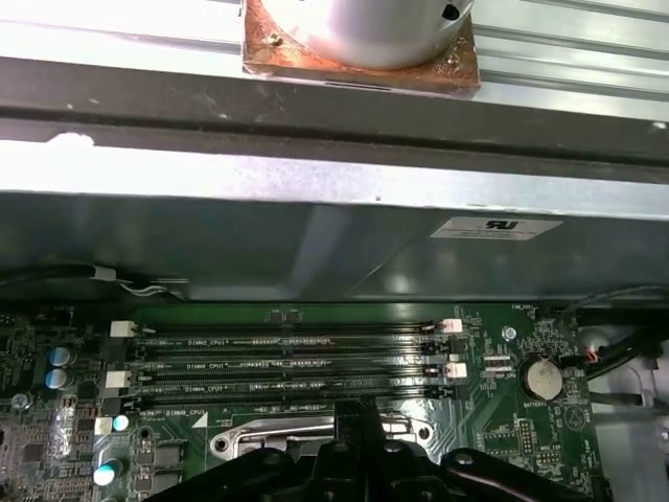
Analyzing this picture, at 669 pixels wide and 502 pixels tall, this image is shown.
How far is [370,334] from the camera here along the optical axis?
0.670 ft

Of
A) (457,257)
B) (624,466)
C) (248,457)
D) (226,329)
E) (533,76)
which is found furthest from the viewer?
(533,76)

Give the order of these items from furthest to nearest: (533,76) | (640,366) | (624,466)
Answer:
(533,76) > (640,366) > (624,466)

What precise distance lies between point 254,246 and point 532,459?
7.15 inches

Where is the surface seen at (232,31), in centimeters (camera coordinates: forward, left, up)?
(26.1, 6.3, 14.2)

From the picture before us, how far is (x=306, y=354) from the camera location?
196 mm

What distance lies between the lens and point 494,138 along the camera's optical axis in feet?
0.213

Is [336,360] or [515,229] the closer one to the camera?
[515,229]

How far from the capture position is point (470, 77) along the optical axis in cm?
27.5

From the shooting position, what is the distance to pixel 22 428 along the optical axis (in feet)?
0.555

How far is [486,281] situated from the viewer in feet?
0.561

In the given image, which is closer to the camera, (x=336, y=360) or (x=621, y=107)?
(x=336, y=360)

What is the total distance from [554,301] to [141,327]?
0.205 meters

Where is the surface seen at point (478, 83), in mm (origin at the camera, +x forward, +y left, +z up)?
(275, -97, 115)

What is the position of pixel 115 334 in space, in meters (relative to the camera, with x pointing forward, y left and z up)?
(0.168, 0.089, -0.032)

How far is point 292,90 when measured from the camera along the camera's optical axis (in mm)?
60

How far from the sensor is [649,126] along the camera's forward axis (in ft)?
0.235

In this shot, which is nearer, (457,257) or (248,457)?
(248,457)

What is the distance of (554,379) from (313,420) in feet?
0.413

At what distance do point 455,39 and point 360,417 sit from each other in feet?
0.838

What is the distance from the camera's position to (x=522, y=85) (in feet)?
0.960

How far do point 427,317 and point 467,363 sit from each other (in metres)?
0.033

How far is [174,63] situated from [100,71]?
0.221 m
